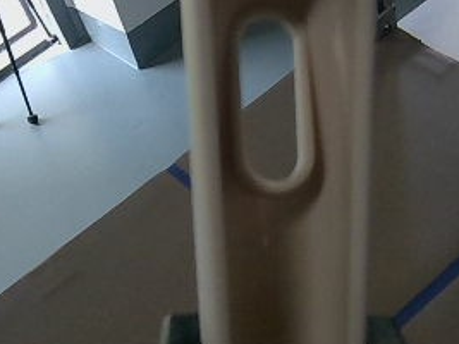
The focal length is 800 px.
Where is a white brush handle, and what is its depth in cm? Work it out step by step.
Location: (282, 241)
Endpoints: (195, 235), (365, 235)
Size in the image = 365 - 195 = 170 px
Physical size ≈ 3.0 cm
Distance = focal length * physical size / size in the image = 800 * 3.0 / 170 = 14.1 cm
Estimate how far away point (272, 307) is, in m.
0.156
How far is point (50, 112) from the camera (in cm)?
215.4
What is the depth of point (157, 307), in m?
0.570
